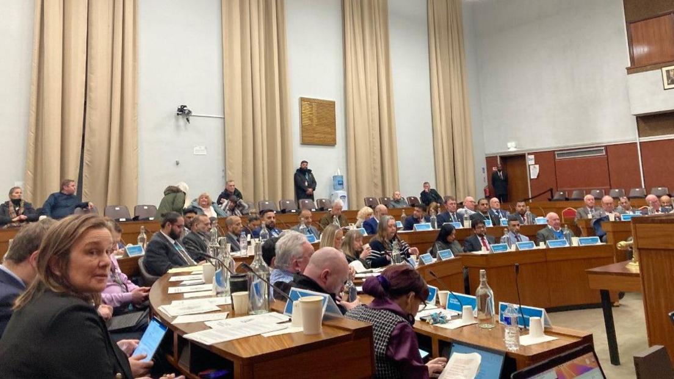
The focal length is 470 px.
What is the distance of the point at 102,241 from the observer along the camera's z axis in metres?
1.32

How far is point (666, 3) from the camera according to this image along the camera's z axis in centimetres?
1112

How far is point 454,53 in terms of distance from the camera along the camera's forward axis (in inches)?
536

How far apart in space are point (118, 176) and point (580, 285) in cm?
711

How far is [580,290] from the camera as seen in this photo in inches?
208

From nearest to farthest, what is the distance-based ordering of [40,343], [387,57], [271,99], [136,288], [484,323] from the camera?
[40,343]
[484,323]
[136,288]
[271,99]
[387,57]

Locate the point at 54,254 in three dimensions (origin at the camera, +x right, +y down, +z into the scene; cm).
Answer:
(-75, 17, 125)

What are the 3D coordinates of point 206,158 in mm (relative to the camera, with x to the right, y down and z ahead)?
(-2505, -596, 9016)

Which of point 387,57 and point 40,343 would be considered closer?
point 40,343

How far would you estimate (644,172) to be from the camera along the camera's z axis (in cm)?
1159

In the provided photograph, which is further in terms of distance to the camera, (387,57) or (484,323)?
(387,57)

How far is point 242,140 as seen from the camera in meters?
9.38

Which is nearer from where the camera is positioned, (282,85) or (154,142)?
(154,142)

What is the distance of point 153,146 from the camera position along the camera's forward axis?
8469 millimetres

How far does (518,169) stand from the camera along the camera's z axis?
13.9 meters

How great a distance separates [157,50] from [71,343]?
8.41 m

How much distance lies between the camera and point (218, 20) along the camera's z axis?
9281 mm

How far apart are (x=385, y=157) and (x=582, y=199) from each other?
482 cm

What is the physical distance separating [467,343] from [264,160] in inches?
307

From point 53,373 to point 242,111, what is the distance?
341 inches

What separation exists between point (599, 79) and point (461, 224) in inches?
305

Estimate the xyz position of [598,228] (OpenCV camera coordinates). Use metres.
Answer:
(3.76, 0.56, 6.78)

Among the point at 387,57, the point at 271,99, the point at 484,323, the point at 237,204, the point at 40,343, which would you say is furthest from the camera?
the point at 387,57
